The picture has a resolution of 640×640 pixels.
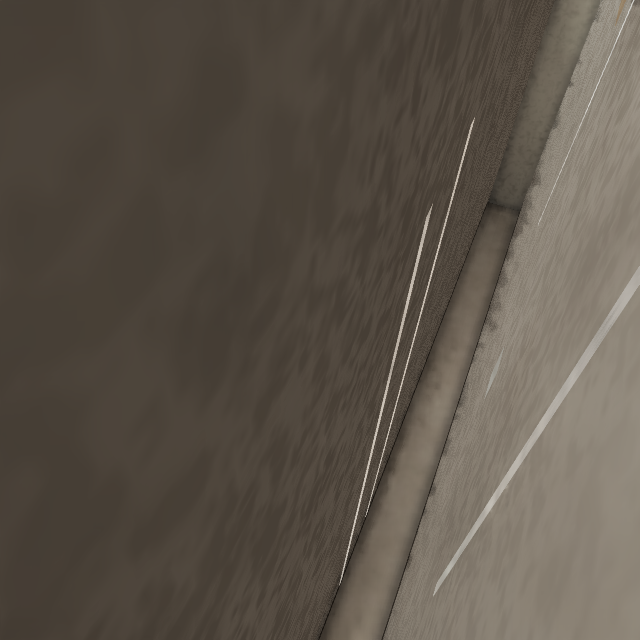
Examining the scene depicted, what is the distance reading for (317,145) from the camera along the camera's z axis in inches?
9.14

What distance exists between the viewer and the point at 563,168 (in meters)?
1.166

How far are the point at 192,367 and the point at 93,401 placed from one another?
0.051 metres

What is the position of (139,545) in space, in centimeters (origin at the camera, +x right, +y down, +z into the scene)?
(-6.0, 7.5, 19.8)

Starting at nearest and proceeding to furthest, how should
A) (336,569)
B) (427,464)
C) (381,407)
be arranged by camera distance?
(381,407), (336,569), (427,464)

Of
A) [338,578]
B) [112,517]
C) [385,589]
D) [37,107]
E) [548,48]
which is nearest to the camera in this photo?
[37,107]

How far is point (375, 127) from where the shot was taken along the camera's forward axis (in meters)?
0.309

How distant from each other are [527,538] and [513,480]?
0.127 metres

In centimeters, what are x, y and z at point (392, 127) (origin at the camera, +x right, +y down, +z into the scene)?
(4.2, -11.3, 34.7)

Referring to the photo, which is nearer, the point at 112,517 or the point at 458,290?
the point at 112,517

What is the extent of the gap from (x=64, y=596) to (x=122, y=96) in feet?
0.428

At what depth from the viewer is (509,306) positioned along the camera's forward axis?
1298 mm

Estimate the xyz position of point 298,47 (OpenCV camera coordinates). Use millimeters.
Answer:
(-7, -85, 184)

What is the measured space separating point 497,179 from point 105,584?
9.643ft

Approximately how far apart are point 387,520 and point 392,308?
1407 millimetres

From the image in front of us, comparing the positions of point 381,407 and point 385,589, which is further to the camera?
point 385,589

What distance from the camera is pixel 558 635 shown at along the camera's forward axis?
265 millimetres

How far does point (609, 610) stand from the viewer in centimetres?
22.0

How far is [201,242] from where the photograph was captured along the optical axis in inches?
6.56

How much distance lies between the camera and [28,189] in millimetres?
100

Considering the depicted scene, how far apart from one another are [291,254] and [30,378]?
0.471 ft

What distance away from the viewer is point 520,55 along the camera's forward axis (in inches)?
52.70

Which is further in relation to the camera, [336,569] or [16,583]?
[336,569]
